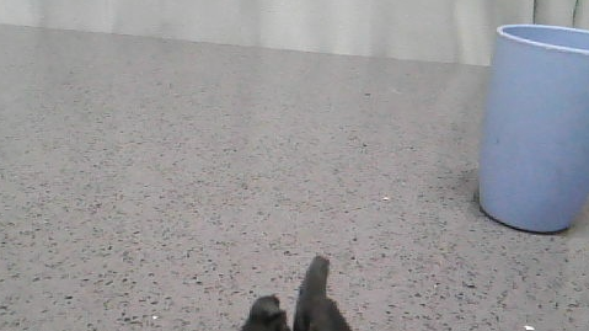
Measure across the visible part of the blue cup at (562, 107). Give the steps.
Physical size ≈ 12.2 cm
Endpoints: (542, 233), (576, 29)
Size in the image = √((576 − 542)² + (233 − 29)²) = 207 px
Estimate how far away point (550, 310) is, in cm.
28.0
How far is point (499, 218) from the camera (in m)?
0.36
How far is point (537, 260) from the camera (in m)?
0.32
